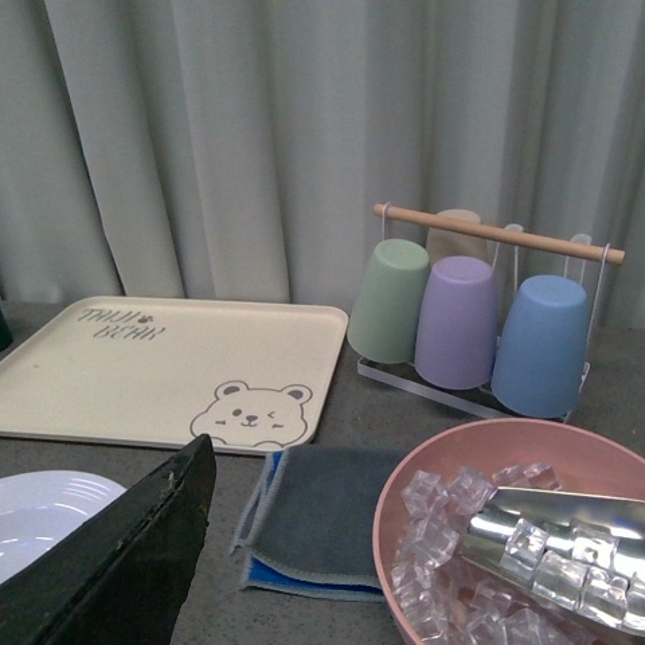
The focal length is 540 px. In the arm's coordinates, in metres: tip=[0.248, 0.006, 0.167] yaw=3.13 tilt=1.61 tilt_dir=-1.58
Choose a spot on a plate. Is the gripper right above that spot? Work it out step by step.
Plate: pixel (7, 520)
Spot straight below the gripper: below the picture
Offset right in the picture ≈ -0.305 m
Offset up in the picture ≈ 0.214 m
Picture right, in the arm's axes = (cos(yaw), sin(yaw)) = (cos(3.13), sin(3.13)) = (-1.000, 0.012)
Picture up, in the arm's axes = (-sin(yaw), cos(yaw)) = (-0.012, -1.000)
Move = offset right * picture right + offset up * picture up = -0.305 * (-1.000, 0.012) + 0.214 * (-0.012, -1.000) = (0.302, -0.218) m
Target = tip + move = (0.248, 0.006) + (0.302, -0.218) = (0.550, -0.212) m
Length of the move = sqrt(0.302^2 + (-0.218)^2) = 0.372 m
Lined up (within 0.02 m)? 0.372 >= 0.02, so no
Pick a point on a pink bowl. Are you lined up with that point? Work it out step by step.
Pink bowl: pixel (589, 462)
Spot straight below the gripper: below the picture
Offset right in the picture ≈ 0.136 m
Offset up in the picture ≈ 0.215 m
Picture right, in the arm's axes = (cos(yaw), sin(yaw)) = (cos(3.13), sin(3.13)) = (-1.000, 0.012)
Picture up, in the arm's axes = (-sin(yaw), cos(yaw)) = (-0.012, -1.000)
Move = offset right * picture right + offset up * picture up = 0.136 * (-1.000, 0.012) + 0.215 * (-0.012, -1.000) = (-0.139, -0.213) m
Target = tip + move = (0.248, 0.006) + (-0.139, -0.213) = (0.109, -0.207) m
Length of the move = sqrt((-0.139)^2 + (-0.213)^2) = 0.254 m
Lined up (within 0.02 m)? 0.254 >= 0.02, so no
